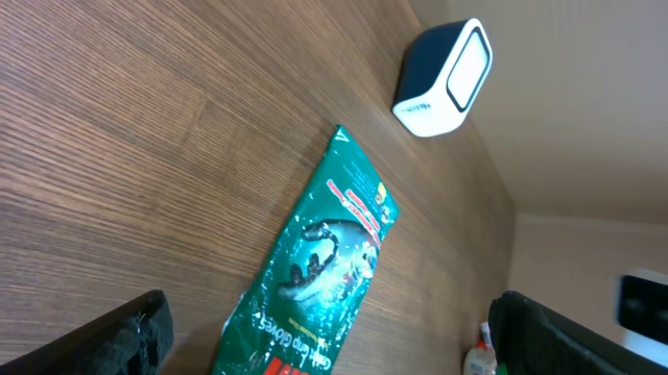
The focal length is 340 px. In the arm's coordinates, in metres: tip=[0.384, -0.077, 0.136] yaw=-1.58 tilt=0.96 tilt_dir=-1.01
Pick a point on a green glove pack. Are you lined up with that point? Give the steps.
Green glove pack: pixel (288, 324)
Going straight down, the gripper lands at: (128, 244)
Gap right in the image: about 0.111 m
Gap up in the image: about -0.075 m
Image right, in the arm's axes = (cos(yaw), sin(yaw)) = (cos(-1.58), sin(-1.58)) = (-0.009, -1.000)
Image up, in the arm's axes = (-sin(yaw), cos(yaw)) = (1.000, -0.009)
Move = gap right * image right + gap up * image up = 0.111 * (-0.009, -1.000) + (-0.075) * (1.000, -0.009) = (-0.076, -0.110) m
Target = tip + move = (0.384, -0.077) + (-0.076, -0.110) = (0.308, -0.187) m
Distance to move = sqrt((-0.076)^2 + (-0.110)^2) = 0.134 m
Lined up (within 0.02 m)? 0.134 >= 0.02, so no
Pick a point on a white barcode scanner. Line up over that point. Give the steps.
White barcode scanner: pixel (446, 64)
Going straight down, the gripper lands at: (128, 244)
Gap right in the image: about 0.286 m
Gap up in the image: about 0.172 m
Image right, in the arm's axes = (cos(yaw), sin(yaw)) = (cos(-1.58), sin(-1.58)) = (-0.009, -1.000)
Image up, in the arm's axes = (-sin(yaw), cos(yaw)) = (1.000, -0.009)
Move = gap right * image right + gap up * image up = 0.286 * (-0.009, -1.000) + 0.172 * (1.000, -0.009) = (0.169, -0.288) m
Target = tip + move = (0.384, -0.077) + (0.169, -0.288) = (0.553, -0.365) m
Distance to move = sqrt(0.169^2 + (-0.288)^2) = 0.334 m
Lined up before moving (within 0.02 m)? 0.334 >= 0.02, so no
